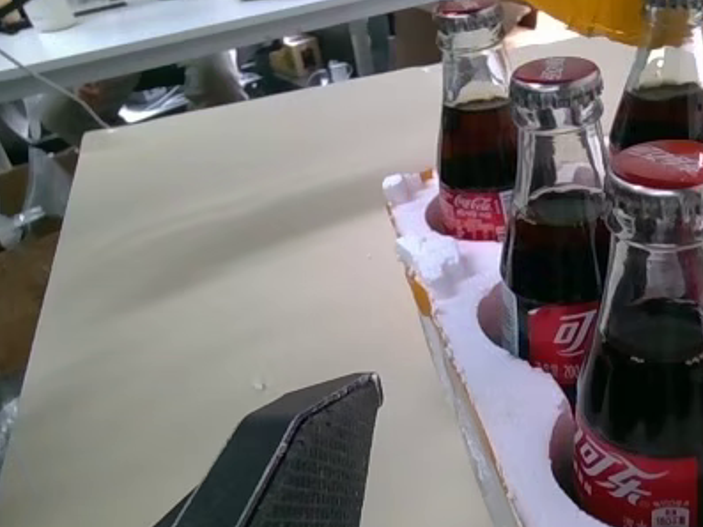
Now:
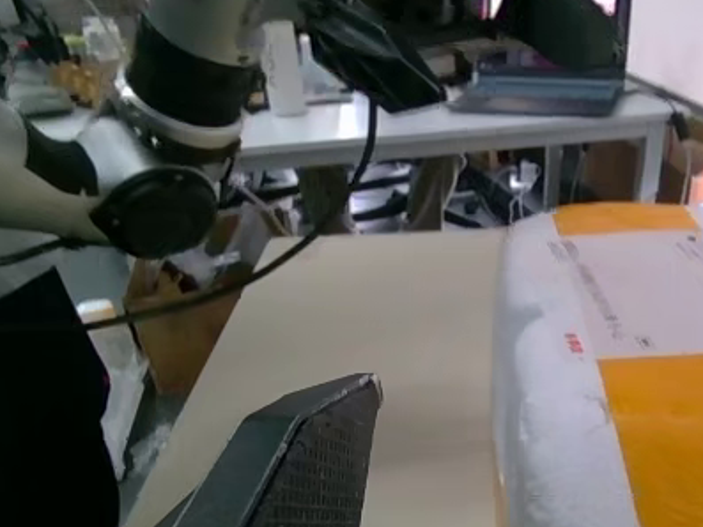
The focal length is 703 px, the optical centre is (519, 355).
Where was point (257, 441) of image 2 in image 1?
on the gripper
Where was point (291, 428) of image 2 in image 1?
on the gripper
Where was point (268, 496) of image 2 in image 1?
on the gripper
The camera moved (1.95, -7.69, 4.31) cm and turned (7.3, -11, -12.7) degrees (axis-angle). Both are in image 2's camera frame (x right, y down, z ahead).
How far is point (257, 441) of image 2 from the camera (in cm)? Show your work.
Same point in image 1: it moves with the camera, so can't triangulate
Depth by eye ≈ 7.4 cm
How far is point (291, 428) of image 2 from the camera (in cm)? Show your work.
Same point in image 1: it moves with the camera, so can't triangulate
Depth by eye ≈ 7.6 cm
